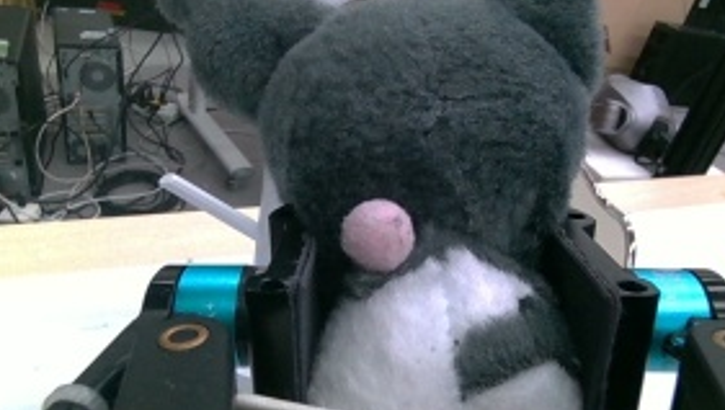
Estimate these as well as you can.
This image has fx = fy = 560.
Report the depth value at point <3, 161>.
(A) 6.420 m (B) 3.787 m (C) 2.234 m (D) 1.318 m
D

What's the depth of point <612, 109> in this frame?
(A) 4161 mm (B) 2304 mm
B

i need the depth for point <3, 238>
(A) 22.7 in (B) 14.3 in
B

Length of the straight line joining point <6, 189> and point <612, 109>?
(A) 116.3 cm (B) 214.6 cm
B

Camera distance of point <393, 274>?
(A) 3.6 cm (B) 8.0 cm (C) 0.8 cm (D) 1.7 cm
B

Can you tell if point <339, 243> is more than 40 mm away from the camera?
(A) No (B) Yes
B

